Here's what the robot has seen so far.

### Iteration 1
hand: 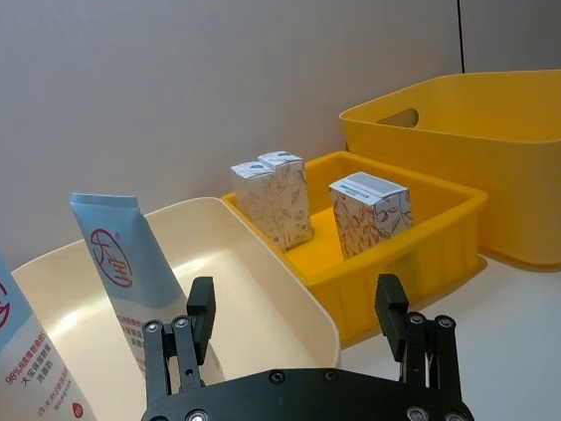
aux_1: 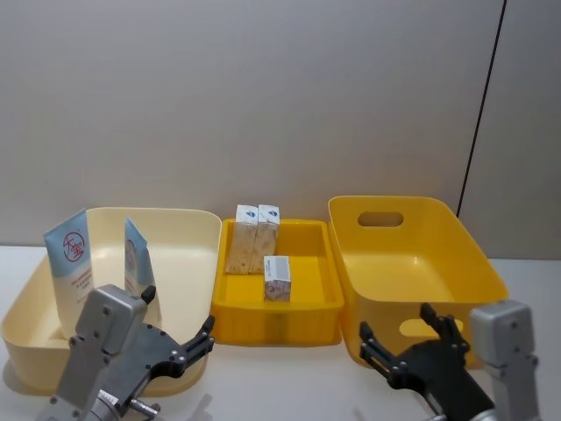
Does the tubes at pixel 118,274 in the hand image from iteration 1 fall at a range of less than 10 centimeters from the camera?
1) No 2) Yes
1
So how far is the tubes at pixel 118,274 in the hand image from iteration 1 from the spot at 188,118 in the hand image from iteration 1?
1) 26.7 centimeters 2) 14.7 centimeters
1

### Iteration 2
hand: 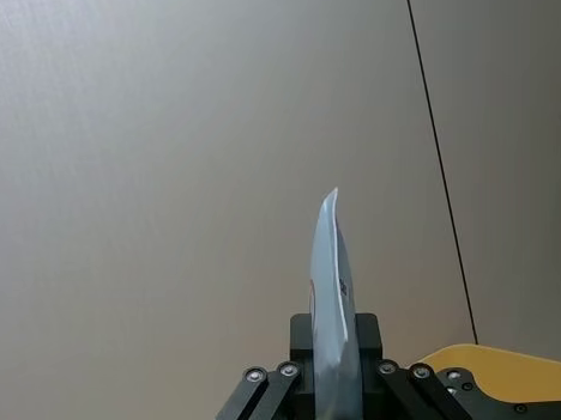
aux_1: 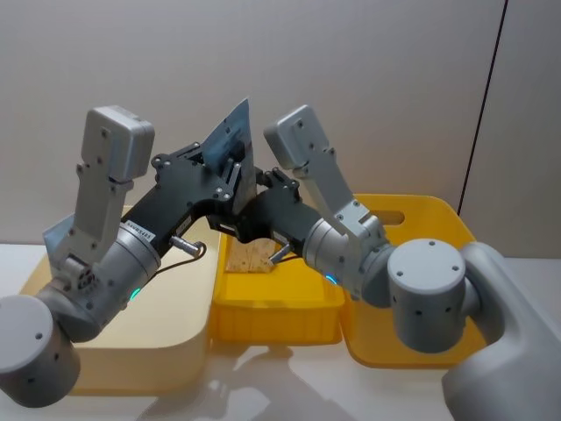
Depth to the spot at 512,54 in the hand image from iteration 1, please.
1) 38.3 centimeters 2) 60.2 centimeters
2
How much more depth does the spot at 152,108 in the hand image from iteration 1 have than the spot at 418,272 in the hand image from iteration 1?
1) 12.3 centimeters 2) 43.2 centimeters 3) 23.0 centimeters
1
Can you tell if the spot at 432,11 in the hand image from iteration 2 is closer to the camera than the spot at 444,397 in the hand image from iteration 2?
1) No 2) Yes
1
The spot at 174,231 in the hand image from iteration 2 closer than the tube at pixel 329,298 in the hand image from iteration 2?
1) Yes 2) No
2
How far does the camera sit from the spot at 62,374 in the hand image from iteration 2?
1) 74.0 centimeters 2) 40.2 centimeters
2
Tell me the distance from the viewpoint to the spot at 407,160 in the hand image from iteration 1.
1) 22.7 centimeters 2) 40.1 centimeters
2
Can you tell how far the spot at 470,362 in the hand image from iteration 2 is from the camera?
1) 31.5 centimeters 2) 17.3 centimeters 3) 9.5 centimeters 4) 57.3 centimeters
4
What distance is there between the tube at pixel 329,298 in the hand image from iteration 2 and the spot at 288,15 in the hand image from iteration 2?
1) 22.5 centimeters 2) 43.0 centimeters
2
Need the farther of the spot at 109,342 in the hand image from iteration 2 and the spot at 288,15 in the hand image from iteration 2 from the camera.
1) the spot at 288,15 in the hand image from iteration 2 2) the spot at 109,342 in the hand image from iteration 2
1
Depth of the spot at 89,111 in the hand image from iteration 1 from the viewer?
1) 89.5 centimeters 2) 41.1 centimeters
2
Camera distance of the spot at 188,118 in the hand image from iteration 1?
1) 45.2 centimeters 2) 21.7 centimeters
1
